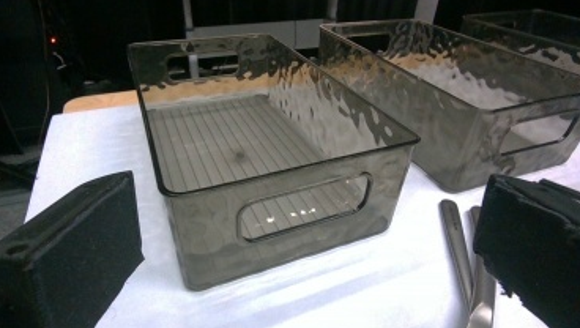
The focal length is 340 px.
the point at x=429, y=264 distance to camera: 23.0 cm
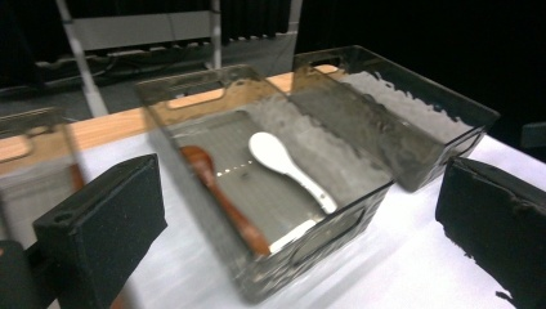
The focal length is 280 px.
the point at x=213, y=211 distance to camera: 21.1 cm
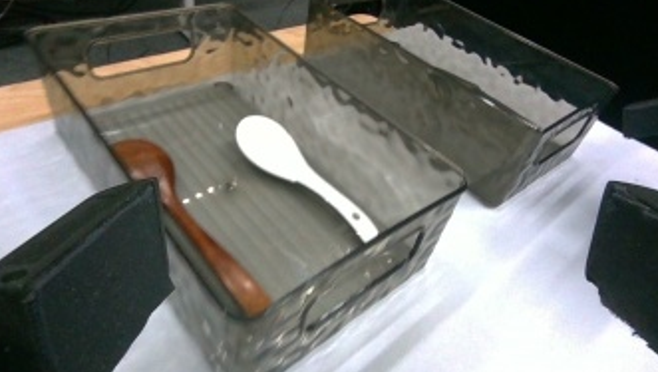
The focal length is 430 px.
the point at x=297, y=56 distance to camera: 31.7 cm
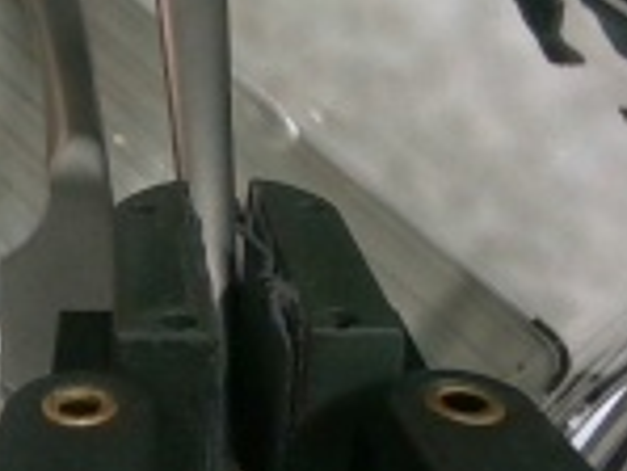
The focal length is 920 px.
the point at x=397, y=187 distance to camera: 22.7 cm
